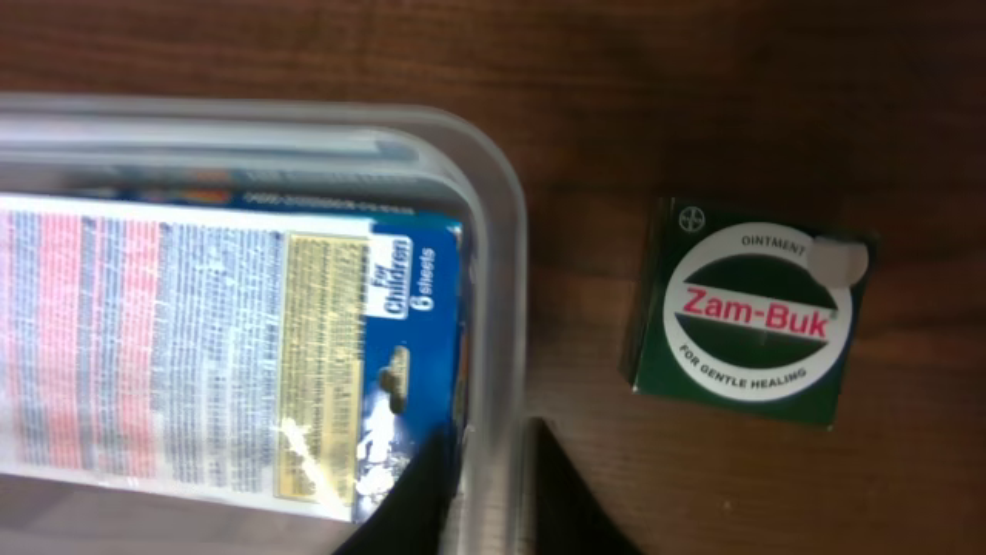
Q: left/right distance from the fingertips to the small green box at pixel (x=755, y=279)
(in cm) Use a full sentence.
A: To be in line with the small green box at pixel (x=755, y=279), the fingertips should slide 8 cm to the right.
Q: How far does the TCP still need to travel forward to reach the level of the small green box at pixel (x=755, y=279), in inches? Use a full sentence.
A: The along-axis distance from the fingertips to the small green box at pixel (x=755, y=279) works out to 3 in.
